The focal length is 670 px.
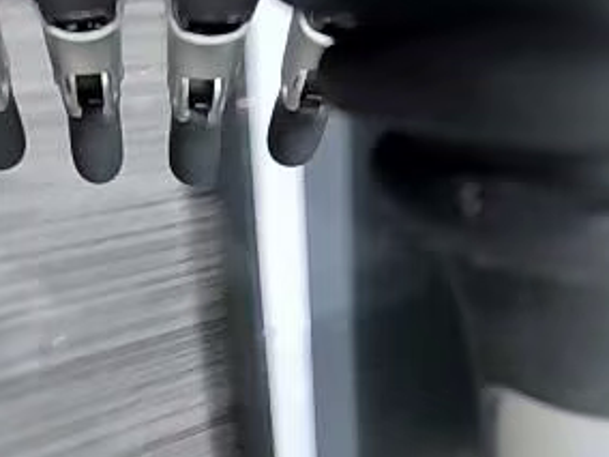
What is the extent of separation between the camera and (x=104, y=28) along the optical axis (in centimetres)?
14.7

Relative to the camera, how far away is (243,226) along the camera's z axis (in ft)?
2.20

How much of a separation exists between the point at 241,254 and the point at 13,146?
52.9 cm

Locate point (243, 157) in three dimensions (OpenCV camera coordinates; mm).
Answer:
(-60, -66, 651)

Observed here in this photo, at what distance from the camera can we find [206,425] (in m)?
0.81

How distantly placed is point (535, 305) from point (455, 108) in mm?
20

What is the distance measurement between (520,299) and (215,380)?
2.560 ft

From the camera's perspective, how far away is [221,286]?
777 mm

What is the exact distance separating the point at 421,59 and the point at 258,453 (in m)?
0.72

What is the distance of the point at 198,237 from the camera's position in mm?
784

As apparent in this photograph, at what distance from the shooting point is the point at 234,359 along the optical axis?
76.7 cm

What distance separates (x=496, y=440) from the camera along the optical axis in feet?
0.26

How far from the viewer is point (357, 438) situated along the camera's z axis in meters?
0.78

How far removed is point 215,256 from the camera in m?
0.80

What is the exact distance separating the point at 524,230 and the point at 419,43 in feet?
0.06

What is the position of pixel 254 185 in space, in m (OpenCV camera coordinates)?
(-0.050, -0.040, 0.652)

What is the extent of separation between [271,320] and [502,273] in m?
0.61

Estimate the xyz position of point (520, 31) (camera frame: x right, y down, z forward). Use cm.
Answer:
(1.6, -1.4, 5.6)
